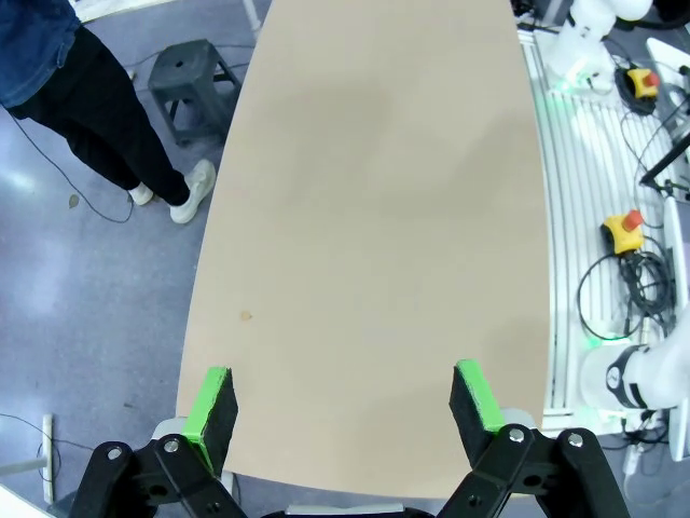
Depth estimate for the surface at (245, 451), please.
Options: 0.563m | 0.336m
0.563m
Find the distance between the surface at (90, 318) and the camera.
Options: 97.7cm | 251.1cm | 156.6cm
156.6cm
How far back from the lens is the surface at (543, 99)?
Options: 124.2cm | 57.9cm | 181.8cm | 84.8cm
84.8cm
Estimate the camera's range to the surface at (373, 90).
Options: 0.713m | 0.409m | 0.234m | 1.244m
0.713m
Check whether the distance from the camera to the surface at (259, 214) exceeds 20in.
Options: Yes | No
Yes
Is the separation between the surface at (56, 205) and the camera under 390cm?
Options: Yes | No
Yes
